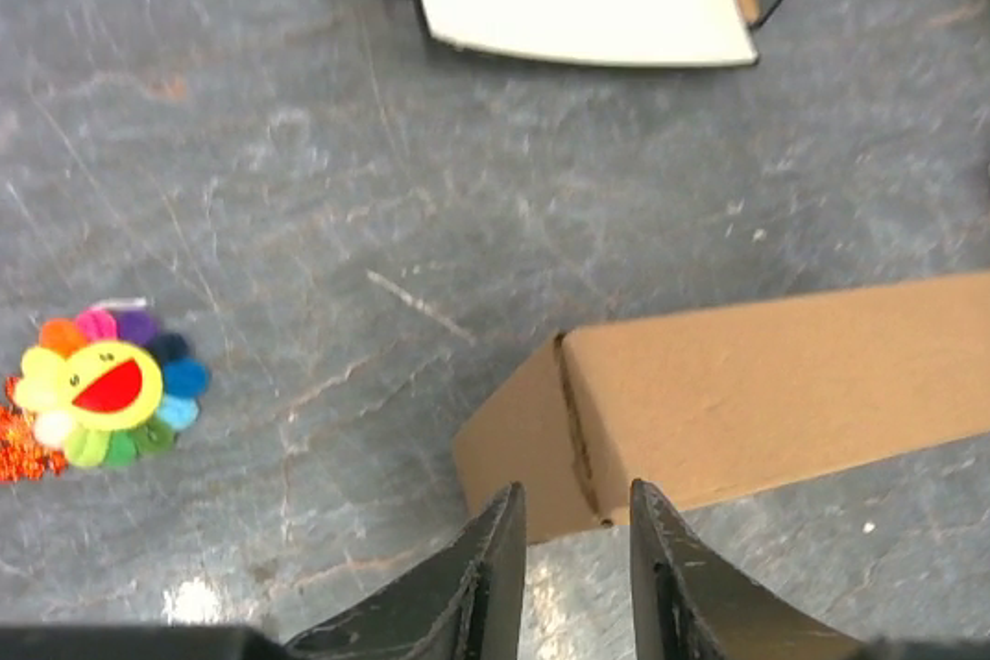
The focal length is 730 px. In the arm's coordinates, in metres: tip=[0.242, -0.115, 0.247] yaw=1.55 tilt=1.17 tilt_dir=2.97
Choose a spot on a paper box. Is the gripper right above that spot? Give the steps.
Paper box: at (813, 398)
Going straight down, the gripper lands at: (426, 562)
Gap right in the image ≈ 0.097 m
Gap up in the image ≈ 0.043 m
Image right, in the arm's axes = (cos(yaw), sin(yaw)) = (cos(1.55), sin(1.55)) = (0.021, 1.000)
Image up, in the arm's axes = (-sin(yaw), cos(yaw)) = (-1.000, 0.021)
Move = gap right × image right + gap up × image up = 0.097 × (0.021, 1.000) + 0.043 × (-1.000, 0.021) = (-0.041, 0.098) m
New position = tip + move = (0.242, -0.115) + (-0.041, 0.098) = (0.201, -0.017) m
Distance to move = √((-0.041)² + 0.098²) = 0.106 m
Lined up (within 0.02 m)? 0.106 ≥ 0.02, so no
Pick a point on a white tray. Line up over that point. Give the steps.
White tray: at (584, 12)
Going straight down, the gripper lands at: (426, 562)
Gap right in the image ≈ 0.069 m
Gap up in the image ≈ 0.323 m
Image right, in the arm's axes = (cos(yaw), sin(yaw)) = (cos(1.55), sin(1.55)) = (0.021, 1.000)
Image up, in the arm's axes = (-sin(yaw), cos(yaw)) = (-1.000, 0.021)
Move = gap right × image right + gap up × image up = 0.069 × (0.021, 1.000) + 0.323 × (-1.000, 0.021) = (-0.322, 0.076) m
New position = tip + move = (0.242, -0.115) + (-0.322, 0.076) = (-0.080, -0.039) m
Distance to move = √((-0.322)² + 0.076²) = 0.331 m
Lined up before the move (within 0.02 m)? 0.331 ≥ 0.02, so no
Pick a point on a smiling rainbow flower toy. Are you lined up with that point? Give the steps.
Smiling rainbow flower toy: at (98, 385)
Going straight down, the gripper lands at: (426, 562)
Gap right in the image ≈ -0.151 m
Gap up in the image ≈ 0.072 m
Image right, in the arm's axes = (cos(yaw), sin(yaw)) = (cos(1.55), sin(1.55)) = (0.021, 1.000)
Image up, in the arm's axes = (-sin(yaw), cos(yaw)) = (-1.000, 0.021)
Move = gap right × image right + gap up × image up = -0.151 × (0.021, 1.000) + 0.072 × (-1.000, 0.021) = (-0.075, -0.149) m
New position = tip + move = (0.242, -0.115) + (-0.075, -0.149) = (0.167, -0.264) m
Distance to move = √((-0.075)² + (-0.149)²) = 0.167 m
Lined up (within 0.02 m)? 0.167 ≥ 0.02, so no
